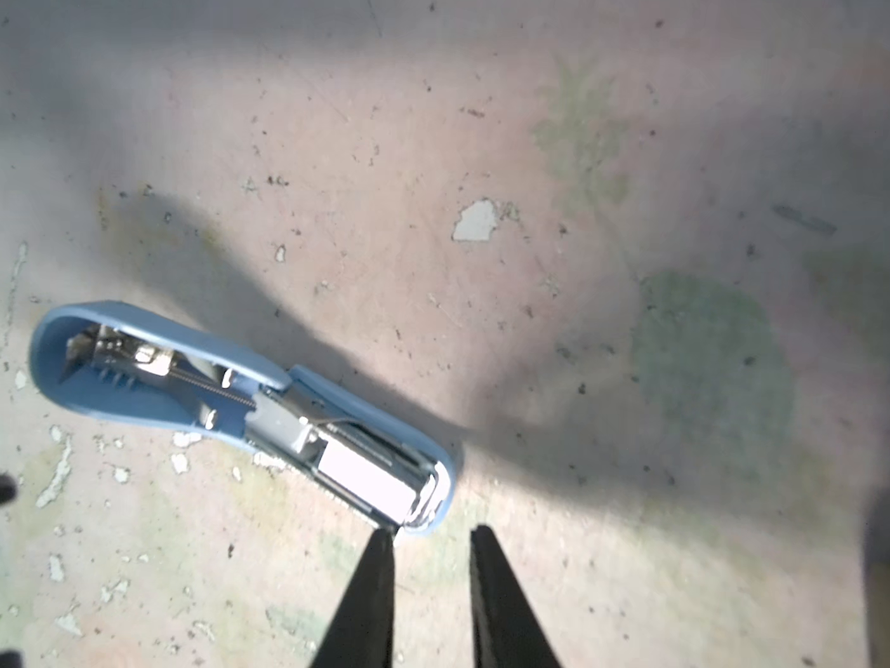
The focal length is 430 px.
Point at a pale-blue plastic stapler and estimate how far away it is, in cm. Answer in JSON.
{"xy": [121, 364], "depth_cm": 11.3}
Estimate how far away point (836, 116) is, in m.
0.089
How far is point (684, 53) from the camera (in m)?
0.095
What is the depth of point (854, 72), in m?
0.087
